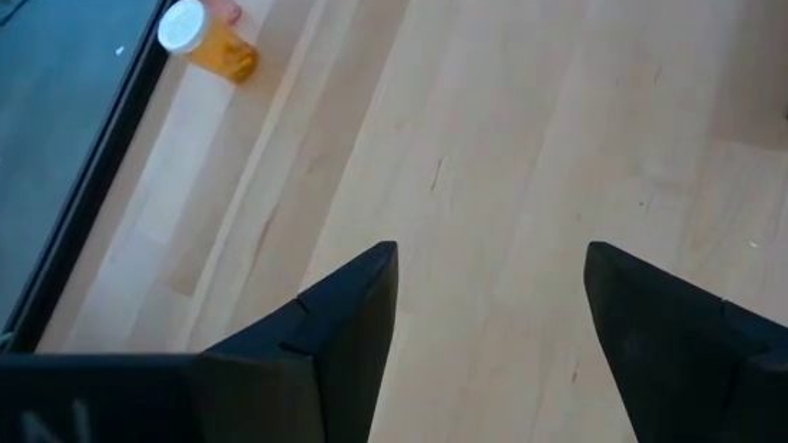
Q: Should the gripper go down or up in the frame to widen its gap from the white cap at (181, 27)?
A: down
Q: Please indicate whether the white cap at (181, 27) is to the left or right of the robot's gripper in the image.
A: left
